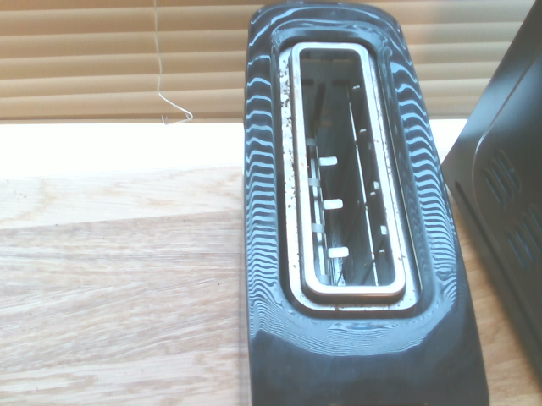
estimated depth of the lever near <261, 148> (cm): Not visible
